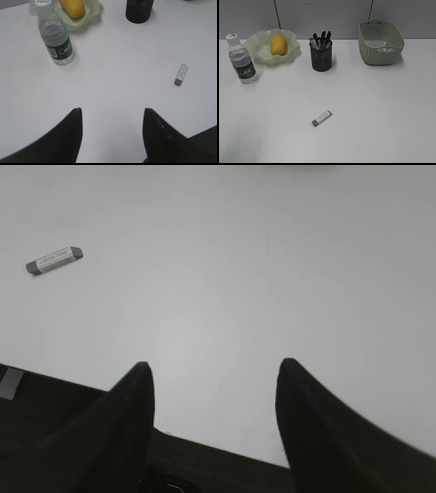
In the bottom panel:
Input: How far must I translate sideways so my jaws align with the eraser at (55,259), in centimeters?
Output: 19.2 to the left
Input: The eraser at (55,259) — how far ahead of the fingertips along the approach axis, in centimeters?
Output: 31.2
